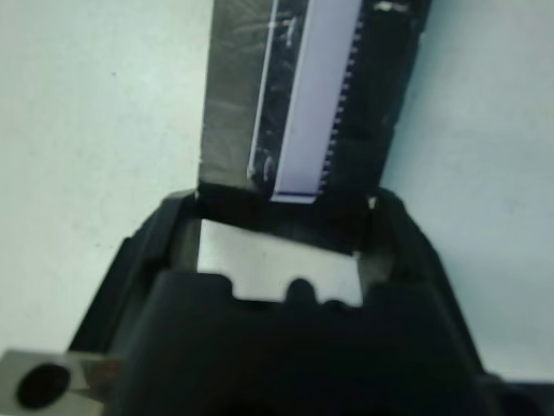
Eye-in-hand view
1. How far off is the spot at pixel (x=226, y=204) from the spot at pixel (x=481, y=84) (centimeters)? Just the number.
10.4
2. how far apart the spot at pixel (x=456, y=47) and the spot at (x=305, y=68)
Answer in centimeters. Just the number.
6.6
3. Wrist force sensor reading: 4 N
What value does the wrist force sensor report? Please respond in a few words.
4 N
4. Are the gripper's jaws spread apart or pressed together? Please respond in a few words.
Spread apart
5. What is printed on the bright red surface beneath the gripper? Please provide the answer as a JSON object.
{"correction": "The surface beneath the gripper is not bright red; it is whitish."}
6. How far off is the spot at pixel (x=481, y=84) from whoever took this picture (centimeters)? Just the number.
11.9
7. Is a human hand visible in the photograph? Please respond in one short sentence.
No, a human hand is not visible in the photograph.
